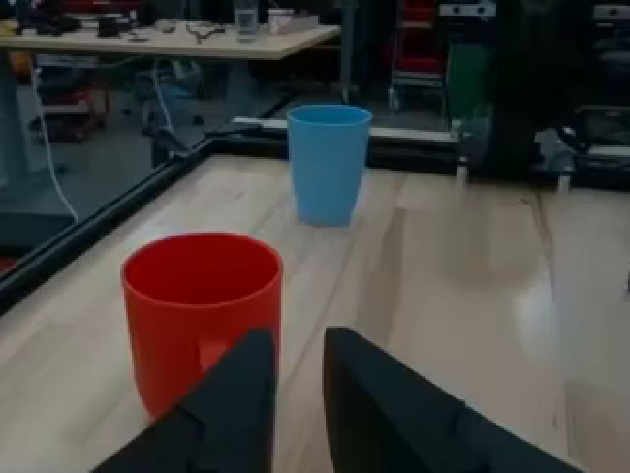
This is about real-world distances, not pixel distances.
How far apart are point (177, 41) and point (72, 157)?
1422 millimetres

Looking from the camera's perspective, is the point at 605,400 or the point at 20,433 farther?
the point at 605,400

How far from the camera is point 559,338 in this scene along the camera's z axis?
0.450m

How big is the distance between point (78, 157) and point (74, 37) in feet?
3.772

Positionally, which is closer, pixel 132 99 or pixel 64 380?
pixel 64 380

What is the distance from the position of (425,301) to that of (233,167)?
36.4cm

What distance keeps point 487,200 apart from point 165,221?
338 mm

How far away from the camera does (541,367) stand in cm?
41.7

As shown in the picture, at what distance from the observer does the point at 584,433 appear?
0.363 m

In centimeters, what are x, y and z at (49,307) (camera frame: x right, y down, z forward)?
(-20.1, 5.4, 45.7)

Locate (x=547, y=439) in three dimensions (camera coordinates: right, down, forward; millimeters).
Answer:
(127, 112, 356)

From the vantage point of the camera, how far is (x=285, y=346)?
0.425m

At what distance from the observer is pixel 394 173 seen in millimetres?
762

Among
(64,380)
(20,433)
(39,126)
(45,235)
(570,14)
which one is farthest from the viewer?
(39,126)

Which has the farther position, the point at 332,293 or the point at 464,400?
the point at 332,293

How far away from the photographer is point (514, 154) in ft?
2.401

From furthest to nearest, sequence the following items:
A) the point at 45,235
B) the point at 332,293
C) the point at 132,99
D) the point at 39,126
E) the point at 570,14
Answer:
the point at 132,99 > the point at 39,126 > the point at 45,235 > the point at 570,14 > the point at 332,293

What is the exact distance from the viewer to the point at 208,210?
0.644 metres

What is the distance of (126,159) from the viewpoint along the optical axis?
3.342m

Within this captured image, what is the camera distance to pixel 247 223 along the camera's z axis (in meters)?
0.614

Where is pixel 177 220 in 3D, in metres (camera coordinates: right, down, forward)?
(-0.139, -0.016, 0.620)

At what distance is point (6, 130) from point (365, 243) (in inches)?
110.27
